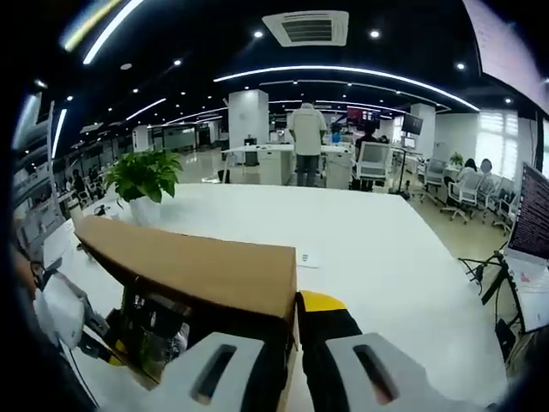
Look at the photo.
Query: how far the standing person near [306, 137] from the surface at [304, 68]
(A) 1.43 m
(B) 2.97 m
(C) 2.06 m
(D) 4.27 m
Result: (C)
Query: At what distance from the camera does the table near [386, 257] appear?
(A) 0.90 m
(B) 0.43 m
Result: (B)
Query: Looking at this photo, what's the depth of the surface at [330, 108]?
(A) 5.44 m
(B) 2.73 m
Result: (A)
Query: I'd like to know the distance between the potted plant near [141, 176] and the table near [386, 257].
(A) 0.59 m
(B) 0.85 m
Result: (B)
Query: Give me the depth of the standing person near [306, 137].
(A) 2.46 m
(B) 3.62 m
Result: (A)
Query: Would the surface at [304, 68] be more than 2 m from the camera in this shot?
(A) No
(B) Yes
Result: (B)
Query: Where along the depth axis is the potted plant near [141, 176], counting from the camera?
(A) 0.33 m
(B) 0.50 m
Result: (B)
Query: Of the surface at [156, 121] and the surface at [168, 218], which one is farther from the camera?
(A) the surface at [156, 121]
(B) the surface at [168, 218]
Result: (A)
